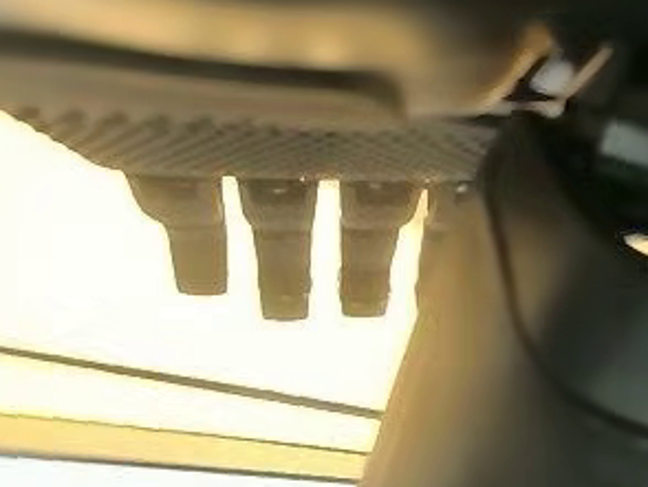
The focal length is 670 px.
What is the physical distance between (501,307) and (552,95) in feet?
0.059

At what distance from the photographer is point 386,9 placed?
52 mm

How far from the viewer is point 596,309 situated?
2.00 inches

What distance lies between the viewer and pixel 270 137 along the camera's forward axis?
73 mm

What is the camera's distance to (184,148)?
0.252ft

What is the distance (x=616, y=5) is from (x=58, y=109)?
0.048 m

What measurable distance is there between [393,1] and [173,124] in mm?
28

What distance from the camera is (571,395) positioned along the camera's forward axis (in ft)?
0.172

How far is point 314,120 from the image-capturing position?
6.6 centimetres

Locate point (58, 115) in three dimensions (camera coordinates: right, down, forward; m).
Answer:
(-0.025, -0.012, 0.070)

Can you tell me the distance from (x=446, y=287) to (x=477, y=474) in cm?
1.7

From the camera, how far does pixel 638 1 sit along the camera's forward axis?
5.0cm

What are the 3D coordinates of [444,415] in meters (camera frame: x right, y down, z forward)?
(0.011, 0.016, 0.060)

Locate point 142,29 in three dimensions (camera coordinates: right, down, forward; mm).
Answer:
(-13, -15, 55)

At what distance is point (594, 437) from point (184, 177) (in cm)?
6.7

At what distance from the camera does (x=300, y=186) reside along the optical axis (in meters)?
0.111

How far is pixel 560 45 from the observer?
0.178 ft

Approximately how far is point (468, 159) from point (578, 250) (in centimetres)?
2.8
